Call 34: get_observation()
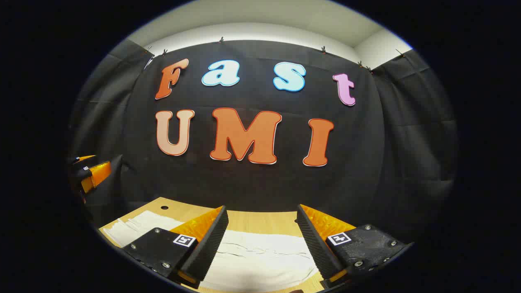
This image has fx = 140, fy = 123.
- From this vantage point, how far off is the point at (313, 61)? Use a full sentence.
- Relative to the camera, the point at (313, 61) sits at a depth of 0.643 m.
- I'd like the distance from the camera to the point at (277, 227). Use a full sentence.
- From where the picture was taken, the point at (277, 227) is about 0.556 m away.
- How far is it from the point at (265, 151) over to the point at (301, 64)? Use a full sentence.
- The point at (301, 64) lies at a distance from the point at (265, 151) of about 0.643 m.
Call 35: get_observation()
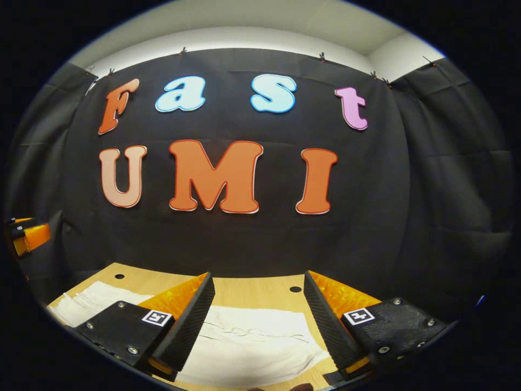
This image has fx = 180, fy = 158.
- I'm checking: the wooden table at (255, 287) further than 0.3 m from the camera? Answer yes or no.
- yes
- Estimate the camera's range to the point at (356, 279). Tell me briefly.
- The depth of the point at (356, 279) is 0.800 m.
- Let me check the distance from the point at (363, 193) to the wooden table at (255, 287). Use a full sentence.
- The Euclidean distance from the point at (363, 193) to the wooden table at (255, 287) measures 0.686 m.
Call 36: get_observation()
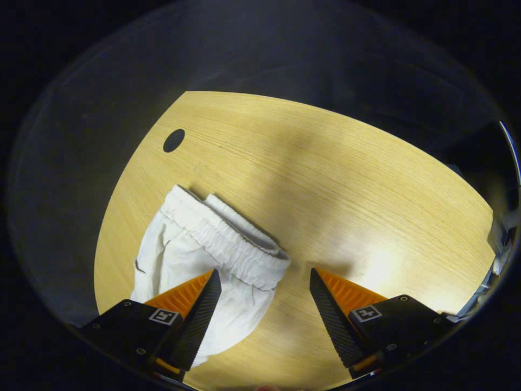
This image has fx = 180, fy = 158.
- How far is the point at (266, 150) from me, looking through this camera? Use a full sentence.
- The point at (266, 150) lies at roughly 0.208 m from the camera.
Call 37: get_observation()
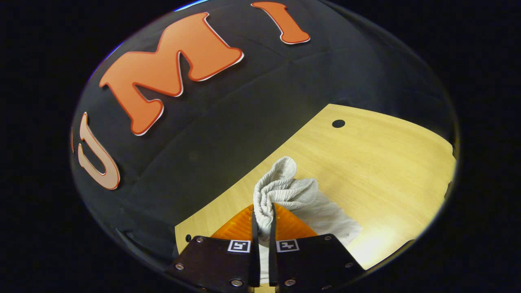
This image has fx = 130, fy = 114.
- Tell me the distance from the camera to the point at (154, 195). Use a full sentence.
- From the lens, the point at (154, 195) is about 0.405 m away.
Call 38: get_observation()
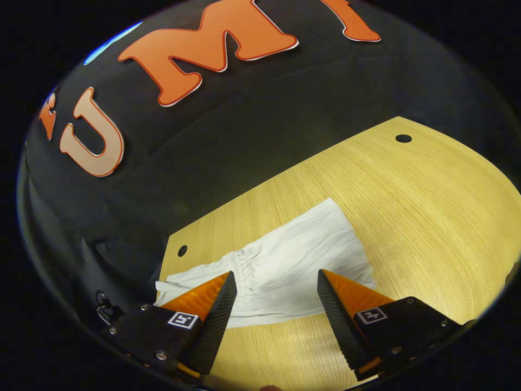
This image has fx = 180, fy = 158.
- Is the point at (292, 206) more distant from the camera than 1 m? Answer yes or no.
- no
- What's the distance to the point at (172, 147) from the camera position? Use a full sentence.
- Looking through the camera, the point at (172, 147) is about 0.422 m away.
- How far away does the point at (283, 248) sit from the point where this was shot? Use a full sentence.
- In this image, the depth of the point at (283, 248) is roughly 0.317 m.
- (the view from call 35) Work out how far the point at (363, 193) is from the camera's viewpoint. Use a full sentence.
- The distance between the camera and the point at (363, 193) comes out to 0.732 m.
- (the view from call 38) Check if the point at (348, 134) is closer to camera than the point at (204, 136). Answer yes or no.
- no
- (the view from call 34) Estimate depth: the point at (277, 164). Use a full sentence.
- The camera is separated from the point at (277, 164) by 0.686 m.
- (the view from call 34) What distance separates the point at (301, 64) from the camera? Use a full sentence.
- The photo places the point at (301, 64) at a depth of 0.644 m.
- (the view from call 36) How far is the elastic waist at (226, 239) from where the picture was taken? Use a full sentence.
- Relative to the camera, the elastic waist at (226, 239) sits at a depth of 0.167 m.
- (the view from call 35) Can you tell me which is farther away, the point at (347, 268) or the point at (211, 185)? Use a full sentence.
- Measured from the camera, the farther of the point at (347, 268) and the point at (211, 185) is the point at (347, 268).
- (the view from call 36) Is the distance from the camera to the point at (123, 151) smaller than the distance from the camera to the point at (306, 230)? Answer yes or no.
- no
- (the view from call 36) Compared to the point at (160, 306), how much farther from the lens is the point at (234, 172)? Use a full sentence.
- How much farther the point at (234, 172) is than the point at (160, 306) from the camera: 0.139 m.
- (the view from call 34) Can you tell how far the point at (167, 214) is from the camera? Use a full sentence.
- Relative to the camera, the point at (167, 214) sits at a depth of 0.493 m.
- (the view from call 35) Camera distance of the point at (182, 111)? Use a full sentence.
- The estimated depth of the point at (182, 111) from the camera is 0.568 m.
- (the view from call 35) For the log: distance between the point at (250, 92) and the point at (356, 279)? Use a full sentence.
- The segment joining the point at (250, 92) and the point at (356, 279) has a length of 1.206 m.
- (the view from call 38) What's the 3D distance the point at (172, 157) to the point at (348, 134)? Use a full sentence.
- The direct distance between the point at (172, 157) and the point at (348, 134) works out to 0.562 m.
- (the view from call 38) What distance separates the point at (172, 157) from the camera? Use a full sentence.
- The camera sees the point at (172, 157) at a depth of 0.448 m.
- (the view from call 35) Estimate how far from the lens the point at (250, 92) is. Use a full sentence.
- From where the picture was taken, the point at (250, 92) is about 0.595 m away.
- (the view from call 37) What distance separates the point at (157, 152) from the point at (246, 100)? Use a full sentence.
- Taking depth into account, the point at (157, 152) and the point at (246, 100) are 0.390 m apart.
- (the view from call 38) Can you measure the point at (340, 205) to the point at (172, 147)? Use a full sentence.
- The point at (172, 147) lies at a distance from the point at (340, 205) of about 0.466 m.
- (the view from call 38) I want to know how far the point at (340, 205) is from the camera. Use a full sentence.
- In camera coordinates, the point at (340, 205) has a depth of 0.369 m.
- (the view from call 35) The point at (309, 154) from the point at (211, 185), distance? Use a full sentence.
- The distance from the point at (309, 154) to the point at (211, 185) is 0.398 m.
